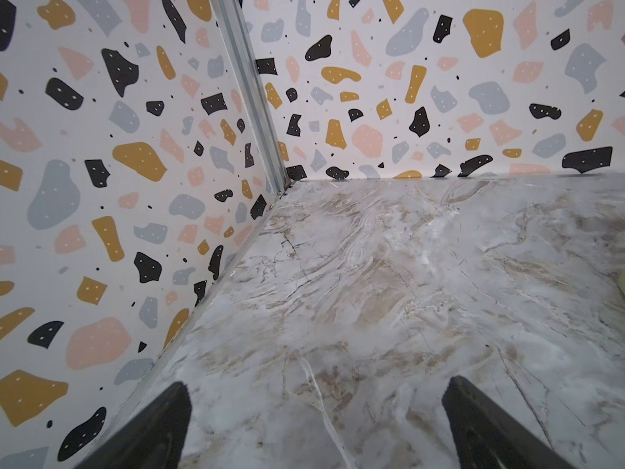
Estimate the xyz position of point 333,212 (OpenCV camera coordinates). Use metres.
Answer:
(0.034, -0.034, 0.433)

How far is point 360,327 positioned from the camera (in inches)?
10.61

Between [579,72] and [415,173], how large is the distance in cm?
23.6

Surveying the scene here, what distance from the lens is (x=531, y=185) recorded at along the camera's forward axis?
37.1cm

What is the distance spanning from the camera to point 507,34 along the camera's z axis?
1.114 feet

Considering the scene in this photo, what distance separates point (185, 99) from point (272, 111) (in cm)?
17.1

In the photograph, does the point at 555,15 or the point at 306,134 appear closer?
the point at 555,15

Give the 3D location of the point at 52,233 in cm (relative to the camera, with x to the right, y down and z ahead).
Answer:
(-25.2, -0.1, 26.0)

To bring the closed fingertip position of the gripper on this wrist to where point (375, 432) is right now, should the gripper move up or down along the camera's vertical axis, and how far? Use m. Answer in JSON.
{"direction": "down", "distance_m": 0.093}

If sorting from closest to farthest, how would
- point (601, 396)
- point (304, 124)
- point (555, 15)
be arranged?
1. point (601, 396)
2. point (555, 15)
3. point (304, 124)

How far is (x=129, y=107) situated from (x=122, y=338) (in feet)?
0.845

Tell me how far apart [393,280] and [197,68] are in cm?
40.0

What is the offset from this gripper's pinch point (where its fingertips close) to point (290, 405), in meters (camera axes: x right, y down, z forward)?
(-0.022, 0.089, 0.136)

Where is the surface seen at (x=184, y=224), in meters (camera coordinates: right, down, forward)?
(-0.188, -0.014, 0.392)

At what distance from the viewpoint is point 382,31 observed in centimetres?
38.1

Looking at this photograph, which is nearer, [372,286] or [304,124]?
[372,286]

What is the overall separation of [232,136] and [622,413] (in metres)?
0.541

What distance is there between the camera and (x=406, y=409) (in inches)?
8.16

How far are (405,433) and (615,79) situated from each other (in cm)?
47.9

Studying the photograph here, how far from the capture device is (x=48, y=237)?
0.257 metres

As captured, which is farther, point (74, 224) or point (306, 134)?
point (306, 134)

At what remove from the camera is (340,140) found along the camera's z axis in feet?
1.635

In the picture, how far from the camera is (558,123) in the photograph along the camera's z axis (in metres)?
0.376

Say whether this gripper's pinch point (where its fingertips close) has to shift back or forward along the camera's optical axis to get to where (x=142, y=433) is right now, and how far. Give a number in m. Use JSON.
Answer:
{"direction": "back", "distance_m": 0.024}

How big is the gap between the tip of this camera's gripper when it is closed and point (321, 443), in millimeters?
150

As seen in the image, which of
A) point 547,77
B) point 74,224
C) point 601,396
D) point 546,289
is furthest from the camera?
point 547,77

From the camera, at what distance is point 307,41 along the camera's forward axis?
0.422 m
